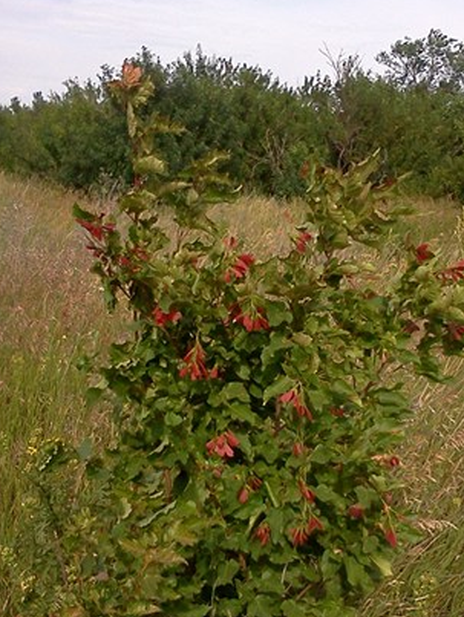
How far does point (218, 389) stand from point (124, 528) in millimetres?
317

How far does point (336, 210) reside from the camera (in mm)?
1464

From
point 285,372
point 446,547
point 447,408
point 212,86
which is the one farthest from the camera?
point 212,86

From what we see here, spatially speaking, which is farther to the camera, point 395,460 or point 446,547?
point 446,547

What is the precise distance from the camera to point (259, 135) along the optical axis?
12.4 m

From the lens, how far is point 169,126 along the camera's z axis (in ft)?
5.08

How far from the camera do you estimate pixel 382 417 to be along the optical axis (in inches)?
59.1

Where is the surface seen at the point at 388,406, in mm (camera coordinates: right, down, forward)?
(309, 194, 1522)

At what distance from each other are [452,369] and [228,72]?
11184 millimetres

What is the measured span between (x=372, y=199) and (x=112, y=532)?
2.63ft

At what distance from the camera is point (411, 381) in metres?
2.92

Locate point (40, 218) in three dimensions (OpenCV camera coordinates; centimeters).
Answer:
(-174, -82, 727)

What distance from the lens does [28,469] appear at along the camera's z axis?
2235 millimetres

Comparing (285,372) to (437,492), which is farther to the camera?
(437,492)

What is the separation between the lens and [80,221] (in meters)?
1.46

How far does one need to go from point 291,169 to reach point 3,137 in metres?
7.32

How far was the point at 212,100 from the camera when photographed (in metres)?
11.7

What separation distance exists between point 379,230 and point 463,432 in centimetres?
121

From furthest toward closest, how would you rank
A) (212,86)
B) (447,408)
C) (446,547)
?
(212,86)
(447,408)
(446,547)

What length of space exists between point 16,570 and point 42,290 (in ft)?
7.41

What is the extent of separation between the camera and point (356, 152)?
40.1ft

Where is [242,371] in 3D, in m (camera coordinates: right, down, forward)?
(0.02, 0.12, 1.50)
